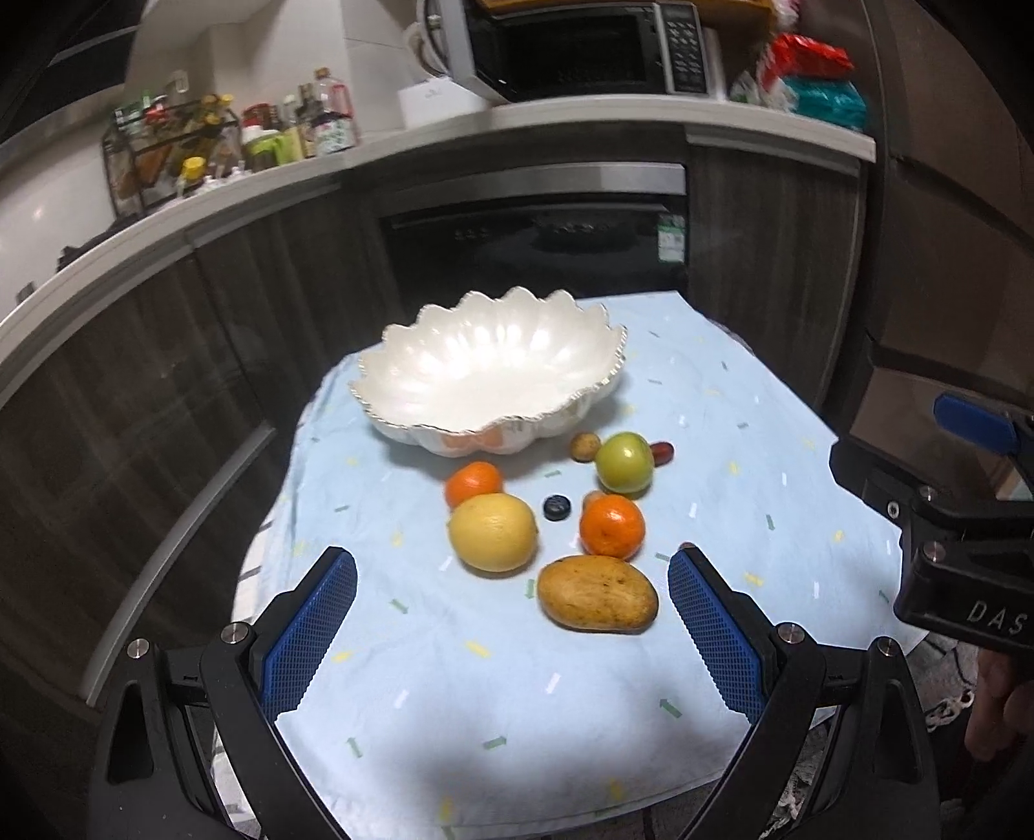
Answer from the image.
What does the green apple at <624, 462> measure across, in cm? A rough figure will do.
Approx. 5 cm.
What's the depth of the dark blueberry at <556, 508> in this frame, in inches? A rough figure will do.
Approx. 12 in.
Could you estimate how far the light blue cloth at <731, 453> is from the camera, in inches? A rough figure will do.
Approx. 12 in.
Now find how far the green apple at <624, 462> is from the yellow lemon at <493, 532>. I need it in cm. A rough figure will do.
Approx. 11 cm.
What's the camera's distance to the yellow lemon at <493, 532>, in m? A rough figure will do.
Approx. 0.24 m.
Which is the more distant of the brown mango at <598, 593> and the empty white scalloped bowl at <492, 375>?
The empty white scalloped bowl.
